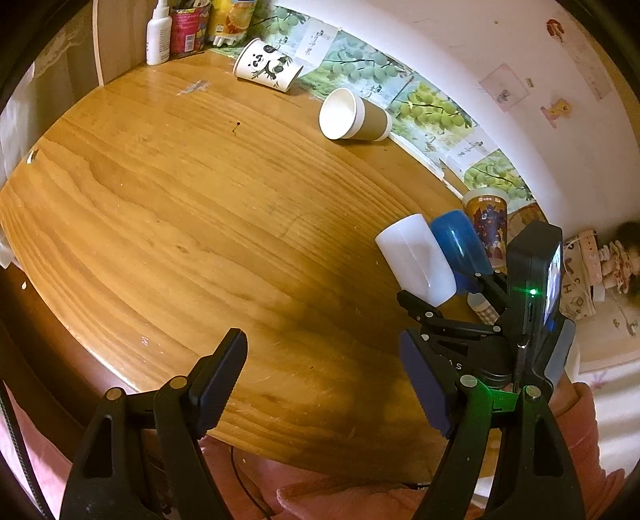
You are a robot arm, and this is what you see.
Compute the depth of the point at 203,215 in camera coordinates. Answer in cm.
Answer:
21 centimetres
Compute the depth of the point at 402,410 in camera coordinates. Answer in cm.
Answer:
22 centimetres
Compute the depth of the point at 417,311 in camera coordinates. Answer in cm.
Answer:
21 centimetres
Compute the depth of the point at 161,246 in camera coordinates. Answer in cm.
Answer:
18 centimetres
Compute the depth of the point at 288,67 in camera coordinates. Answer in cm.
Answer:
25 centimetres
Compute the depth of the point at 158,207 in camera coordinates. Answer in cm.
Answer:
19 centimetres
